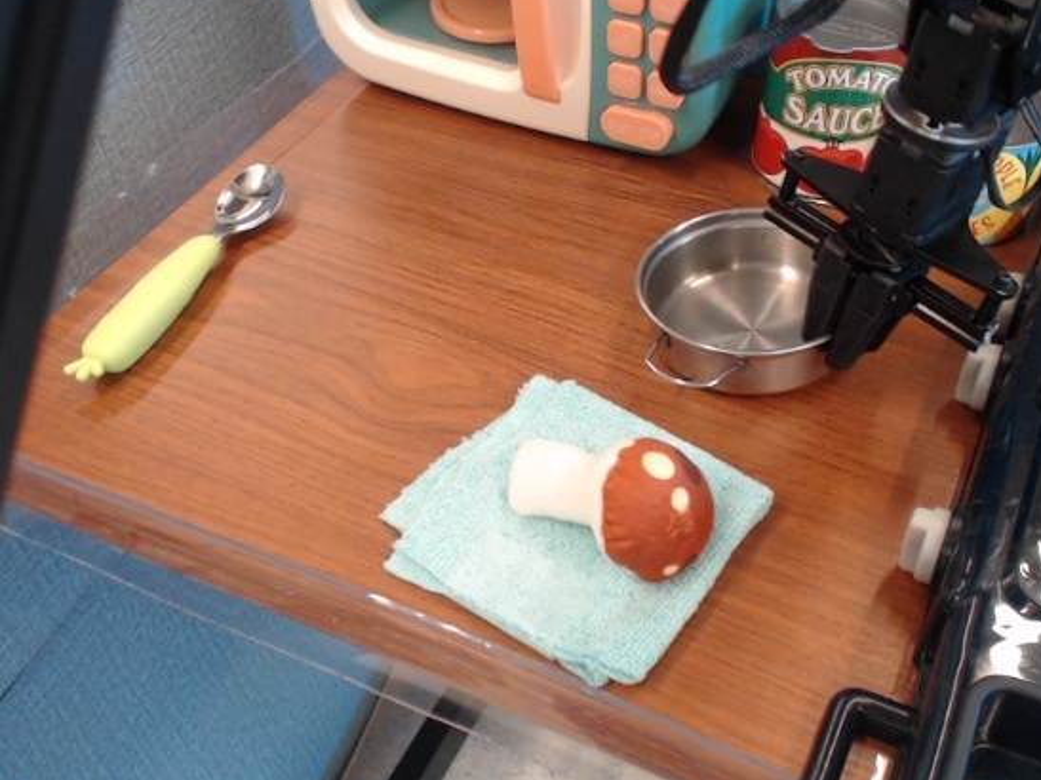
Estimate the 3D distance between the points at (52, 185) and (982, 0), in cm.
33.4
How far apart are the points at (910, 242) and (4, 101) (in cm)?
33.9
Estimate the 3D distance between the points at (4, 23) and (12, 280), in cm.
3.2
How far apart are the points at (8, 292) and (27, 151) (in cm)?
1.9
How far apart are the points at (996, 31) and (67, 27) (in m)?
0.313
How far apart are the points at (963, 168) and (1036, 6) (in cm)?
6.8
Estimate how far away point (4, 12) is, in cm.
12.8
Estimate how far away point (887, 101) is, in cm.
39.9
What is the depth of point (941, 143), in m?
0.389
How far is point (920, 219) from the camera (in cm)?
41.3
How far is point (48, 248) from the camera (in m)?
0.146
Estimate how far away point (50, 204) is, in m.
0.144
